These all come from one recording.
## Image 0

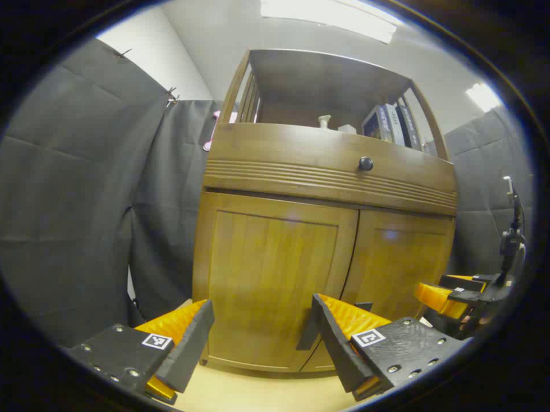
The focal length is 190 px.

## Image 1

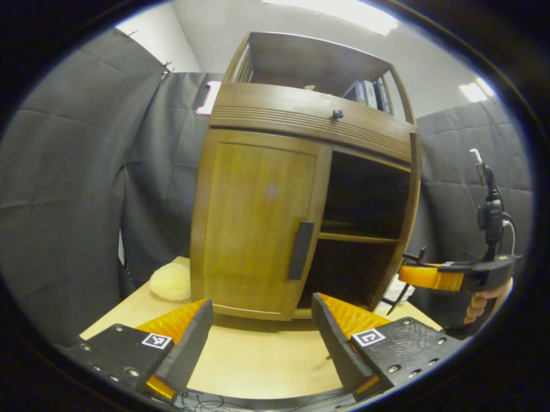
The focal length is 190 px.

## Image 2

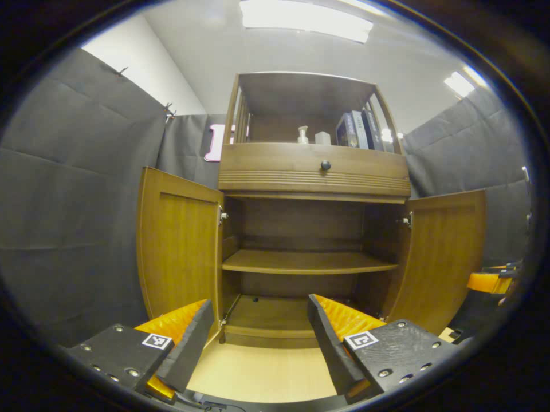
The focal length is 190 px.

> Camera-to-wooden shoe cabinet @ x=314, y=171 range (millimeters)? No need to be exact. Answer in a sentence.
The photo places the wooden shoe cabinet @ x=314, y=171 at a depth of 439 millimetres.
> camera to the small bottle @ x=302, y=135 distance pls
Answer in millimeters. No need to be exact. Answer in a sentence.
The camera is separated from the small bottle @ x=302, y=135 by 722 millimetres.
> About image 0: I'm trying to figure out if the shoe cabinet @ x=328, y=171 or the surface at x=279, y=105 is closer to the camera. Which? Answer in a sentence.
Looking at the shoe cabinet @ x=328, y=171 and the surface at x=279, y=105, the camera sits closer to the shoe cabinet @ x=328, y=171.
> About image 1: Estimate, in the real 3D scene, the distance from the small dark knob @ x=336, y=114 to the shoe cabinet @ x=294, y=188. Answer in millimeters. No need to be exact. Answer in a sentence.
In the real scene, the small dark knob @ x=336, y=114 and the shoe cabinet @ x=294, y=188 are separated by 236 millimetres, point to point.
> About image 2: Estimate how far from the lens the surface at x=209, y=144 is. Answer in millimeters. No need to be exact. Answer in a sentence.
The scene depth at the surface at x=209, y=144 is 1091 millimetres.
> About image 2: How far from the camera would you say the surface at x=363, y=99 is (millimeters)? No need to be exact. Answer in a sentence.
The photo places the surface at x=363, y=99 at a depth of 603 millimetres.
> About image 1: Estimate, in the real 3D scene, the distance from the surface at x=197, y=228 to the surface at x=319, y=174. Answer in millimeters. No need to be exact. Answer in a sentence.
The distance of the surface at x=197, y=228 from the surface at x=319, y=174 is about 311 millimetres.
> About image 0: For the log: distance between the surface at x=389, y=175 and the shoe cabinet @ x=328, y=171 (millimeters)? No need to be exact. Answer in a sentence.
The straight-line distance between the surface at x=389, y=175 and the shoe cabinet @ x=328, y=171 is 156 millimetres.
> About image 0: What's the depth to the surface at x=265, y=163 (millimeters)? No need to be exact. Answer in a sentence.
The surface at x=265, y=163 appears at a camera distance of 364 millimetres.
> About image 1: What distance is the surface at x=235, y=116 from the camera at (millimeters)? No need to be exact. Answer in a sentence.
The surface at x=235, y=116 lies at roughly 373 millimetres from the camera.
